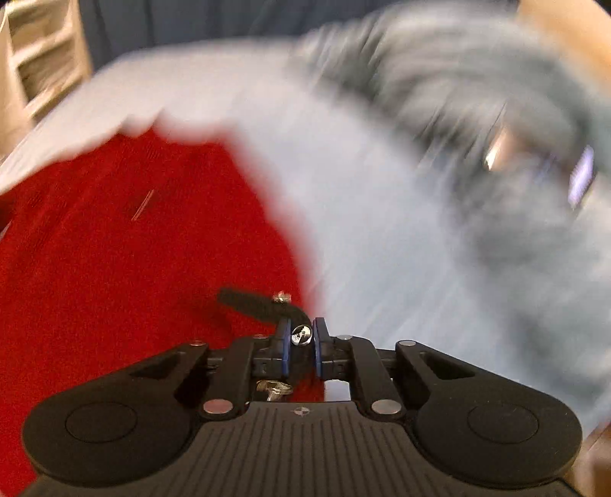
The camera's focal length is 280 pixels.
Find the distance between the point at x=398, y=87 and the camera. Roughly is fine.
42 centimetres

I need to know if the point at x=101, y=60 is closer than 35 centimetres to the camera.
no

How much is the distance from the point at x=387, y=39 to the point at x=299, y=140? Roughly is fine.
26 centimetres

How long would a straight line from the point at x=101, y=60 to the point at x=447, y=343 be? Roughly is fine.
155 centimetres

Is it more than 20 centimetres from the camera to the point at x=299, y=140?
yes

What is the distance between the camera and the point at x=447, y=343? Roughly is fine.
26 centimetres

